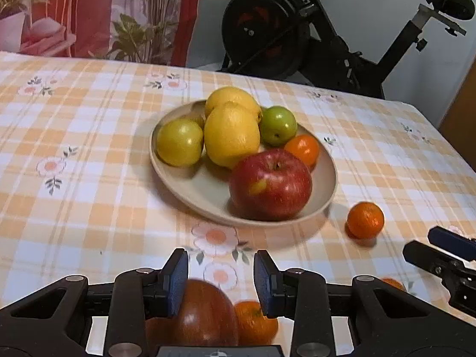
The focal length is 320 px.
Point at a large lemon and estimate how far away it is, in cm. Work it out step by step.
Pixel: (231, 127)
Edge pixels: (206, 149), (254, 117)
Apparent size = √((254 - 206)² + (149 - 117)²) = 58 px
Real size ≈ 5.7 cm
Distance from the camera = focal length · real size / apparent size = 320 · 5.7 / 58 = 31.4 cm
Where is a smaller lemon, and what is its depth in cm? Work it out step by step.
Pixel: (181, 137)
Edge pixels: (179, 118), (179, 166)
Apparent size = 166 - 118 = 48 px
Real size ≈ 4.6 cm
Distance from the camera = focal length · real size / apparent size = 320 · 4.6 / 48 = 30.7 cm
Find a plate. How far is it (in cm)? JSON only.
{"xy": [200, 185], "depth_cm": 30.4}
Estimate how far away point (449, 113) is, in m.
0.726
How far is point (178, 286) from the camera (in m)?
0.119
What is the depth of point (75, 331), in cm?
7.3
